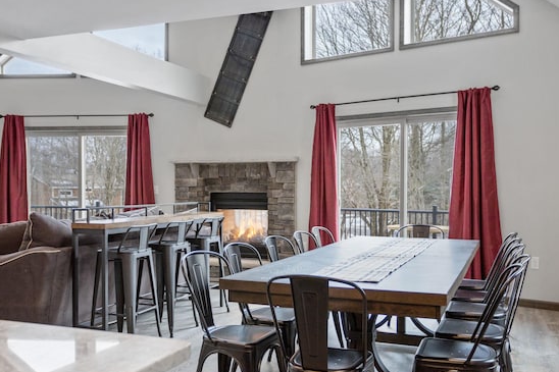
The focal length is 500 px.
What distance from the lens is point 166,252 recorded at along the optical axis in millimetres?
4399

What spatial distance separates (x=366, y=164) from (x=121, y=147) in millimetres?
3768

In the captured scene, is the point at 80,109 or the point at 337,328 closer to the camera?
the point at 337,328

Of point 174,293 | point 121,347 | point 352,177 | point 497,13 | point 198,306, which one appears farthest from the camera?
point 352,177

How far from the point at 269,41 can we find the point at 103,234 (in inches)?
157

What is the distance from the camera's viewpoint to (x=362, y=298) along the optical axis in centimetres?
206

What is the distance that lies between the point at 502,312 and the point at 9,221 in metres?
7.02

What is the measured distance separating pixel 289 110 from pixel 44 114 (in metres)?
3.87

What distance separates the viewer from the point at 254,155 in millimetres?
6906

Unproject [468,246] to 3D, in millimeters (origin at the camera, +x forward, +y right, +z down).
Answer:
(3910, 1478, 470)

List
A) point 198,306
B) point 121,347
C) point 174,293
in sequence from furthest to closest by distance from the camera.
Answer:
point 174,293, point 198,306, point 121,347

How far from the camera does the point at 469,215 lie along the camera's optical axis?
5240mm

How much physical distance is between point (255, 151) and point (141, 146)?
1.76 m

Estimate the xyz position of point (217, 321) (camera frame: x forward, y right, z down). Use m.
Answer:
(4.61, -0.57, 1.25)

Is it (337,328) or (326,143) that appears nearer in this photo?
(337,328)

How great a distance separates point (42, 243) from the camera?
396 cm

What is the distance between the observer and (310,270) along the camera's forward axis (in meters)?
2.72

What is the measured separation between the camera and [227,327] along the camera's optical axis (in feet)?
9.28

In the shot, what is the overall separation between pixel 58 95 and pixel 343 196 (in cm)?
463

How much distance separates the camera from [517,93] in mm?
5177

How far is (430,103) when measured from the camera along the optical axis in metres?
5.65

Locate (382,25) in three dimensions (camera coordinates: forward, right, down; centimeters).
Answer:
(615, 125, -194)

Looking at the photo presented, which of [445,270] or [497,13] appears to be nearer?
[445,270]
